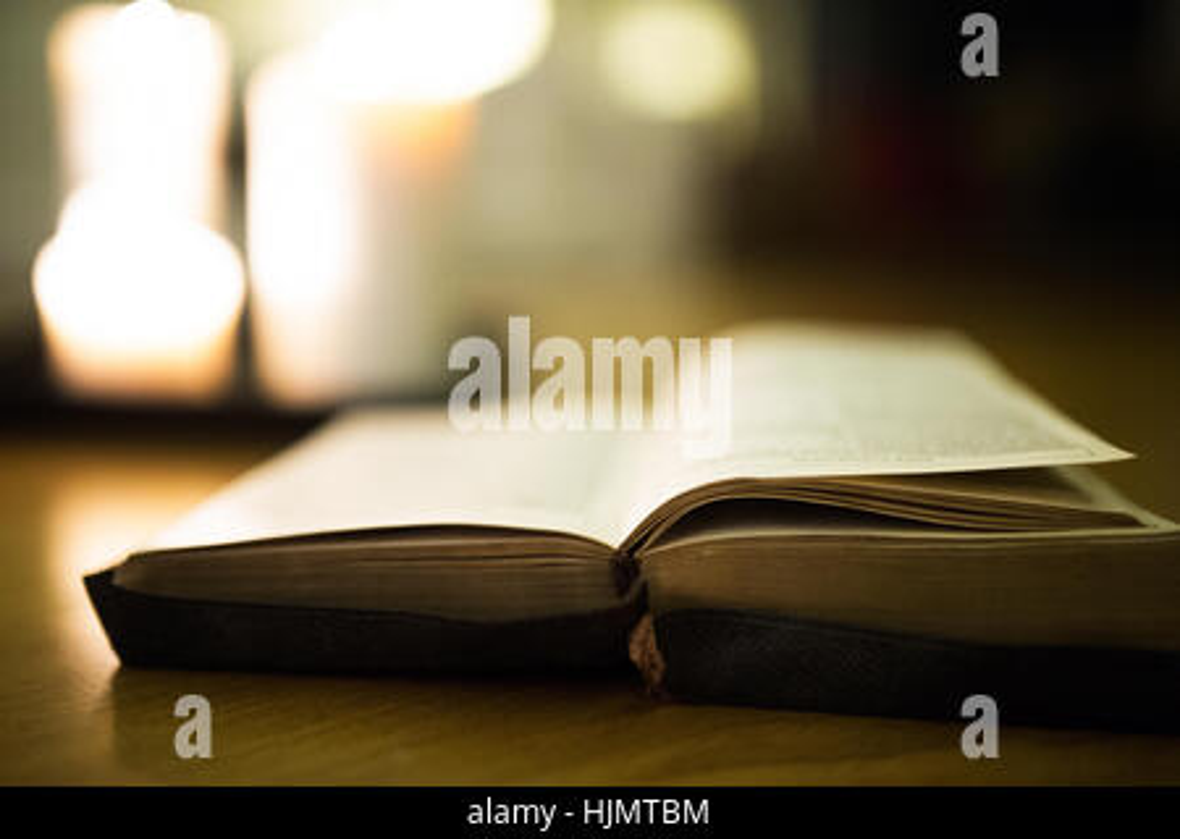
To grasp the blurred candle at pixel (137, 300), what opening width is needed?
3.1in
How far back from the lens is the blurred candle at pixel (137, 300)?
27.7in
